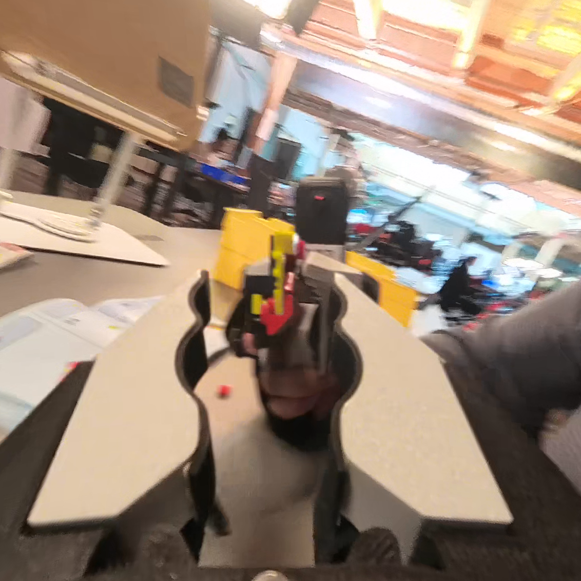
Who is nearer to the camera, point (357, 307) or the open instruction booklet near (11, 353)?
It looks like point (357, 307) is nearer.

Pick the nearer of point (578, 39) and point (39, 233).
Closer: point (39, 233)

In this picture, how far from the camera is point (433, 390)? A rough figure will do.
Approximately 3 in.

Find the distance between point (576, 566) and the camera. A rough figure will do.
2 in from the camera.

